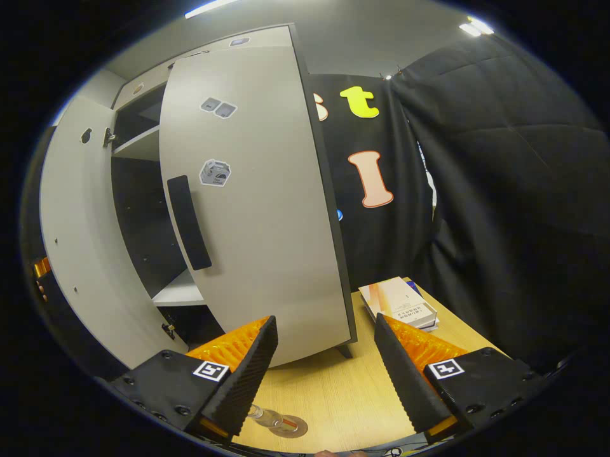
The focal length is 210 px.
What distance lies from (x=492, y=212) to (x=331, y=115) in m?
0.877

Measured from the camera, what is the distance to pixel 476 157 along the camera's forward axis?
0.516 meters

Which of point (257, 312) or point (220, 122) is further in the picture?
point (257, 312)

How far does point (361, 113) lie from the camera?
877 millimetres

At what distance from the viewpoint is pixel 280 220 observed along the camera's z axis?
13.02 inches

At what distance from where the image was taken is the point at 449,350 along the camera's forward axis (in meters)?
0.068

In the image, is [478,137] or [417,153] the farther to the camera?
[417,153]

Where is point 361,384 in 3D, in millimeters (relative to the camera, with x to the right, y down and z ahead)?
(139, 482, 376)

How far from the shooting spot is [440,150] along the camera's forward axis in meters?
0.710

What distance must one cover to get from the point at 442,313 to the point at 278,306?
611mm

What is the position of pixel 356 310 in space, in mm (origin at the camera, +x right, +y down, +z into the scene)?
(199, 373, 726)

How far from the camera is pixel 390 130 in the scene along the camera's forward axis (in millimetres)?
889

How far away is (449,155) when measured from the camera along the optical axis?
0.669m

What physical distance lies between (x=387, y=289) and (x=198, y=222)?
643 millimetres

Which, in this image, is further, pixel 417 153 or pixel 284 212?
pixel 417 153

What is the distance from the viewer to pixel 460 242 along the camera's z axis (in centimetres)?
71.4

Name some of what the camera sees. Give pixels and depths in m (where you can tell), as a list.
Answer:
- booth wall [508,209]
- table [336,393]
- bottle [267,416]
- matt black handle [189,221]: 0.279 m

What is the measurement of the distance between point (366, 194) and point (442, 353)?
88.4 centimetres
